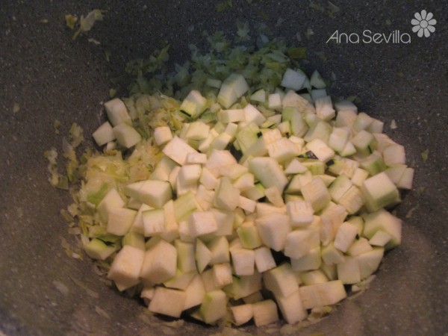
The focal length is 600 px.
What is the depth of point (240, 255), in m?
0.28
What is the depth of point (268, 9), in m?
0.33
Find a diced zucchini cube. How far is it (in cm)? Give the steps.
Location: (322, 294)
Edges: (301, 298), (344, 290)
Size in the image = sqrt((344 - 301)^2 + (298 - 290)^2) = 44 px
Real size ≈ 2.1 cm
Distance from the camera = focal length * real size / size in the image = 600 * 2.1 / 44 = 28.6 cm
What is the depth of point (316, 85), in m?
0.34
